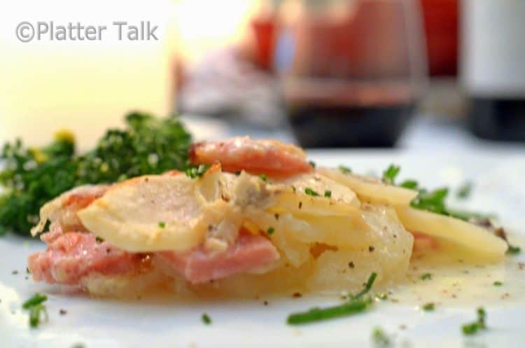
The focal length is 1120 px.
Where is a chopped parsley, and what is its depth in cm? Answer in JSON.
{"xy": [337, 310], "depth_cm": 36.2}
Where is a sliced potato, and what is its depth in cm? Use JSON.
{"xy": [147, 214], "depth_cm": 38.2}
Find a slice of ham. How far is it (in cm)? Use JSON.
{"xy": [222, 262], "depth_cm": 37.0}
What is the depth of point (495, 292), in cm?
38.6
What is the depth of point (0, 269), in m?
0.42
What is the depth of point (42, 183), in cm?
48.0
